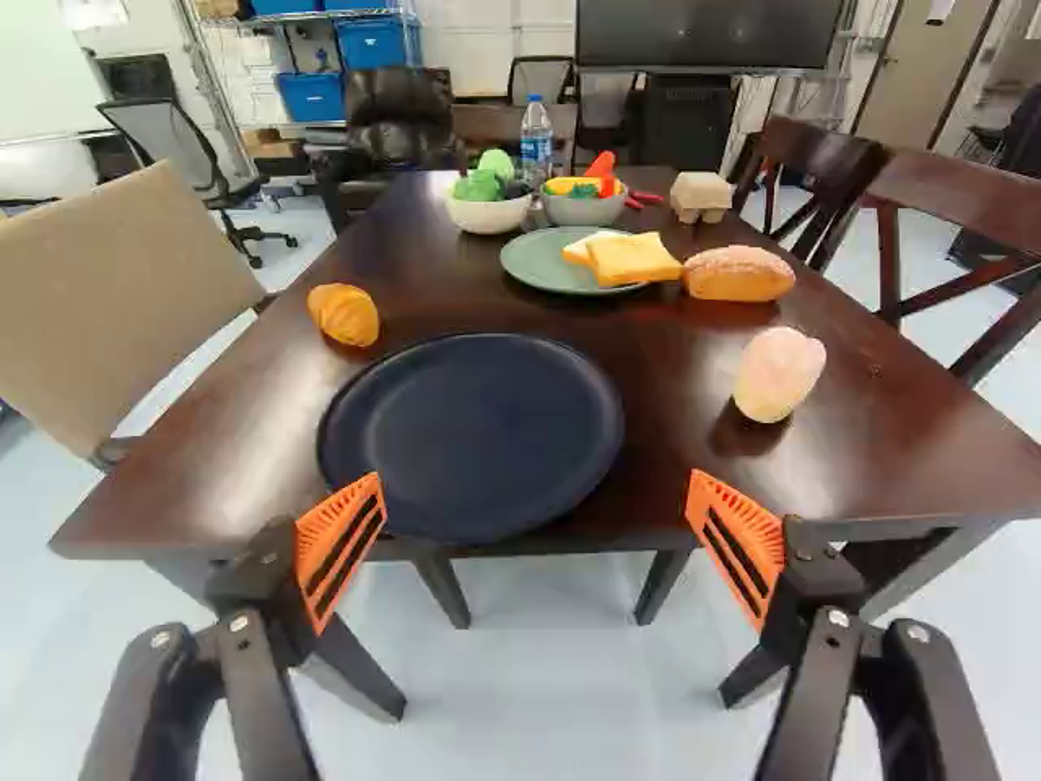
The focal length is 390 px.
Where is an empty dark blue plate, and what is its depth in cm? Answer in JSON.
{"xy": [472, 436], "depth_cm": 32.0}
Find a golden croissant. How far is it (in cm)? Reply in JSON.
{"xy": [344, 314], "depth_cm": 42.9}
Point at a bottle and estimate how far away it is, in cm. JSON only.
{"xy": [535, 135], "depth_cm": 74.6}
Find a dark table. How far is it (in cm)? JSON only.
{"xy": [212, 440], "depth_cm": 32.9}
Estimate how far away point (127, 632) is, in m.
0.790
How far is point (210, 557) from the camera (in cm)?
26.6
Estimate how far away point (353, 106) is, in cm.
251.5
